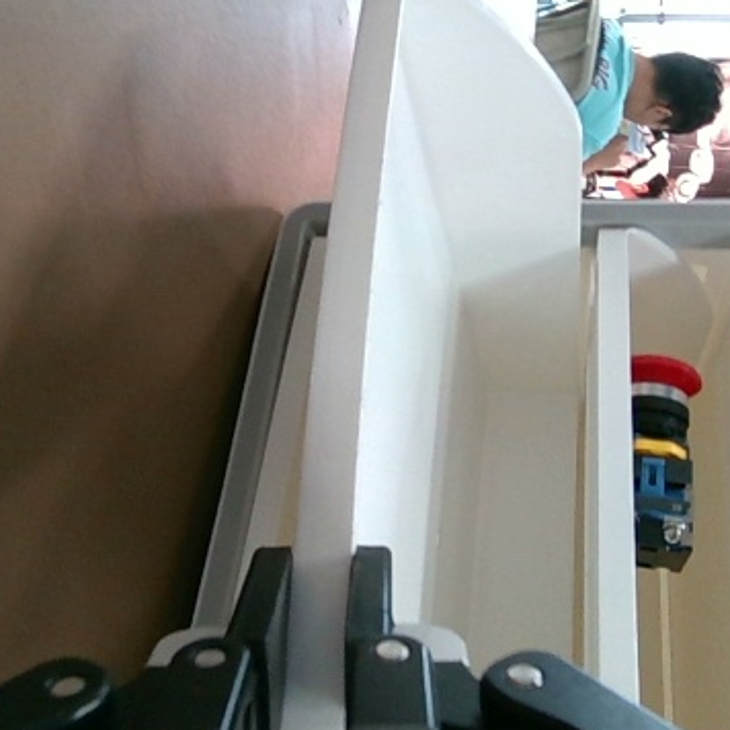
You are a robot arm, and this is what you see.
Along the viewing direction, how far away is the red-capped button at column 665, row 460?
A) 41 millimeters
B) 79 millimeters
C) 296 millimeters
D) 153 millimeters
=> C) 296 millimeters
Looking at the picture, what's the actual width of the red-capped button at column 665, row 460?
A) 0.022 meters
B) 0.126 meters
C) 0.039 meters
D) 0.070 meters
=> A) 0.022 meters
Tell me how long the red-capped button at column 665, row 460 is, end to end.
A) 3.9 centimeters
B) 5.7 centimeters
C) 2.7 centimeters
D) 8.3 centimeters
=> D) 8.3 centimeters
